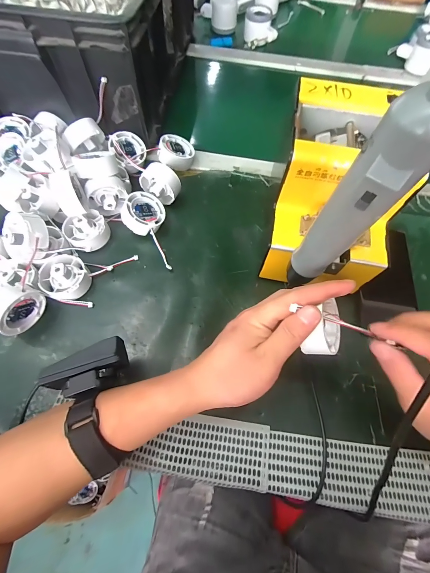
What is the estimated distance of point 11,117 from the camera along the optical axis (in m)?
0.409

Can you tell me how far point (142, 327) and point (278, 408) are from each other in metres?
0.178

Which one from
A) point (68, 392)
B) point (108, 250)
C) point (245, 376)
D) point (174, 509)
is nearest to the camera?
point (245, 376)

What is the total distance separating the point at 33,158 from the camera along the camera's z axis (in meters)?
0.344

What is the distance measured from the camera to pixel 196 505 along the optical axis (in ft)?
1.268

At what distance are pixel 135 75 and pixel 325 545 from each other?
0.685 metres

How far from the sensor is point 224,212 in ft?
1.275

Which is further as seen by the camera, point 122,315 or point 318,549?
point 318,549

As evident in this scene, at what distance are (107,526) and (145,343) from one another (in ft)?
3.186

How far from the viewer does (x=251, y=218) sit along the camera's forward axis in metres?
0.389

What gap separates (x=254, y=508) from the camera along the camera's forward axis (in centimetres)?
39.3

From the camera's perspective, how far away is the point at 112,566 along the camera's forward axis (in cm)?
84.9

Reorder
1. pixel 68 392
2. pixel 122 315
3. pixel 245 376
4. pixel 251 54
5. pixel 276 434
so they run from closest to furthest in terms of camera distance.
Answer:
pixel 245 376, pixel 68 392, pixel 276 434, pixel 122 315, pixel 251 54

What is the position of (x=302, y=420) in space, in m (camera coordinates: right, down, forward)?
(0.093, 0.142, 0.280)

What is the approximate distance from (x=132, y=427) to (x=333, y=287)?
0.192 metres

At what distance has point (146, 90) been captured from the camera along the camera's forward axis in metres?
0.393

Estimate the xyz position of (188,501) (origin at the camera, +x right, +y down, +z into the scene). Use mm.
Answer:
(-39, 320, 396)

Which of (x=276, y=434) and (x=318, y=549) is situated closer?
(x=276, y=434)

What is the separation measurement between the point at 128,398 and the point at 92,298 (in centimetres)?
16.2

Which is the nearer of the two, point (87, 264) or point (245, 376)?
point (245, 376)

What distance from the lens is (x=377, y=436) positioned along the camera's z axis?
0.275m

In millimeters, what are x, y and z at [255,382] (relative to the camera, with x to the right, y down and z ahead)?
(31, 72, 199)

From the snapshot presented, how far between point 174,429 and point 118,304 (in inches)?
6.34
